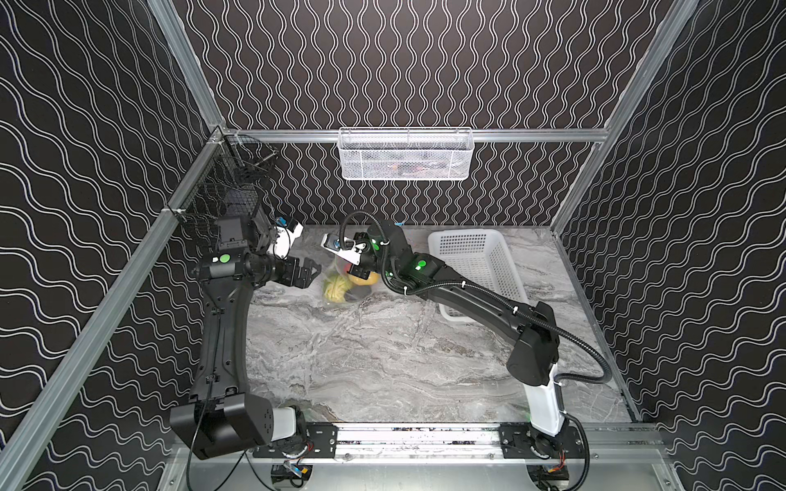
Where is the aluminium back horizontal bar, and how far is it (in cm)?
(229, 134), 92.7 cm
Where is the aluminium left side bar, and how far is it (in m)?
(154, 235), 0.666 m
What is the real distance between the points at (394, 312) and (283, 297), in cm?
38.1
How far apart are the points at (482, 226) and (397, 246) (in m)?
0.787
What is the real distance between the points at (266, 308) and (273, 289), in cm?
7.0
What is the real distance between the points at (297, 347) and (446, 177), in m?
0.685
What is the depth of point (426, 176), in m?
0.925
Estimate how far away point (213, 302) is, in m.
0.459
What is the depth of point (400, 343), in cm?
92.8
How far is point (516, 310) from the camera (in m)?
0.502
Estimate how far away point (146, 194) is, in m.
0.671
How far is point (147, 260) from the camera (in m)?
0.633
